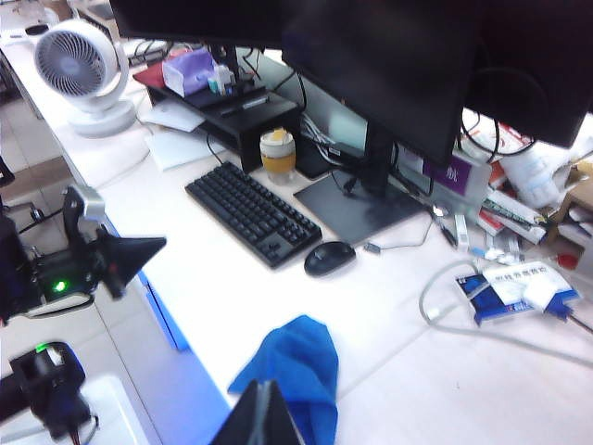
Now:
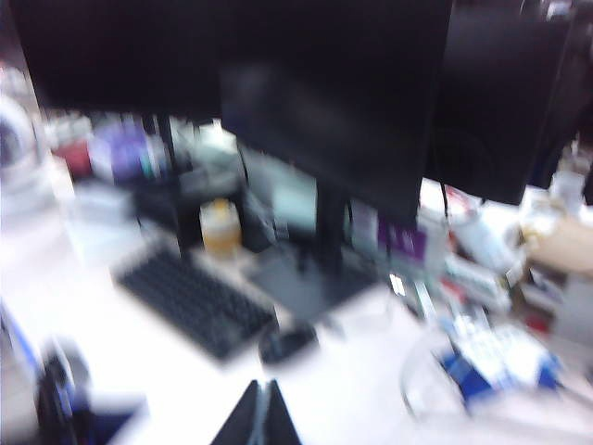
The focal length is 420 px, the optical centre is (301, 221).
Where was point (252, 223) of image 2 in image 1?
[308, 151]
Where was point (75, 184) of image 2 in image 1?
[154, 107]
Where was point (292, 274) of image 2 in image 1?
[340, 200]
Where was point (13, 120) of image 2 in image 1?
[98, 47]
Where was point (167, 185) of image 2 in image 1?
[232, 113]
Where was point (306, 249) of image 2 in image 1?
[355, 178]
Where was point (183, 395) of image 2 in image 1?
[243, 294]
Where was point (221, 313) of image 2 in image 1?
[275, 231]
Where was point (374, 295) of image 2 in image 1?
[415, 223]
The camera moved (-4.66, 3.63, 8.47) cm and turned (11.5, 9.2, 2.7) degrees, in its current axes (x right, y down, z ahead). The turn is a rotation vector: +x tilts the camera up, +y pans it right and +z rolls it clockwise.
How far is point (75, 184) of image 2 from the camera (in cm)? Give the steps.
Match in image 1: (154, 107)
Lens distortion: small
Without the rotation = (154, 107) rotated by (-11.5, -9.2, -2.7) degrees = (76, 198)
Parallax in y = 198 − 184 = 14 px
Pixels from centre = 198 − 221 = -23 px
Depth = (focal length × move down − pixels from centre × move ahead) / parallax = (420 × 3.63 − (-23) × 8.47) / 14 = (1524.6 − (-194.81)) / 14 = 1719.41 / 14 = 122.8 cm
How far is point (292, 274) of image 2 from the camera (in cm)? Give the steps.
Match in image 1: (340, 200)
Lens distortion: small
Without the rotation = (340, 200) rotated by (-11.5, -9.2, -2.7) degrees = (273, 285)
Parallax in x = 273 − 292 = -19 px
Pixels from centre = 273 − 301 = -28 px
Depth = (focal length × move right − pixels from centre × move ahead) / parallax = (420 × (-4.66) − (-28) × 8.47) / (-19) = (-1957.2 − (-237.16)) / (-19) = -1720.04 / (-19) = 90.5 cm
